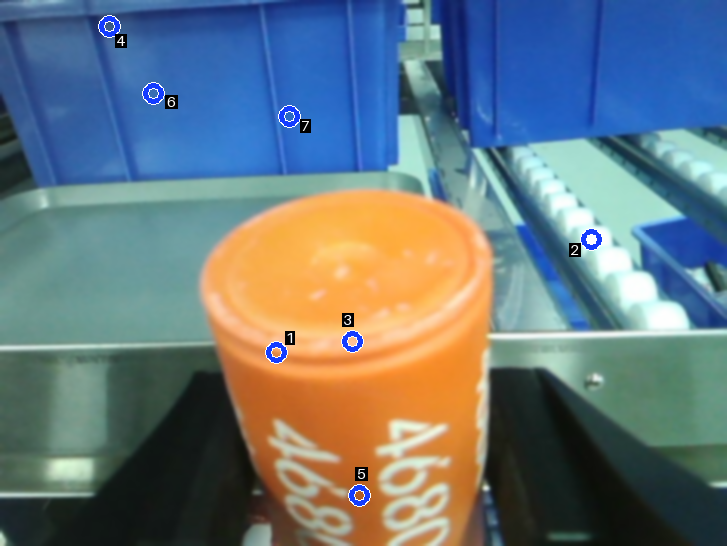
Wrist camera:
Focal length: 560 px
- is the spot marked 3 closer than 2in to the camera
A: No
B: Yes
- A
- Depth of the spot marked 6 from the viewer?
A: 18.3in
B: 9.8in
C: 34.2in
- A
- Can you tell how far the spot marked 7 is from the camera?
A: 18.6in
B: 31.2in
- A
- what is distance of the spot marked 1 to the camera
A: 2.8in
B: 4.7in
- A
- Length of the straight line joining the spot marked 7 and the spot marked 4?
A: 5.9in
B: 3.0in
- A
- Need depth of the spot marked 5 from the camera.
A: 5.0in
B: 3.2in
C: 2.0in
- B
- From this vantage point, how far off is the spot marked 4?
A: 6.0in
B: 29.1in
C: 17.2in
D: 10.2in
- C
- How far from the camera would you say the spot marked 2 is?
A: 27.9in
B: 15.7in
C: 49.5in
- B
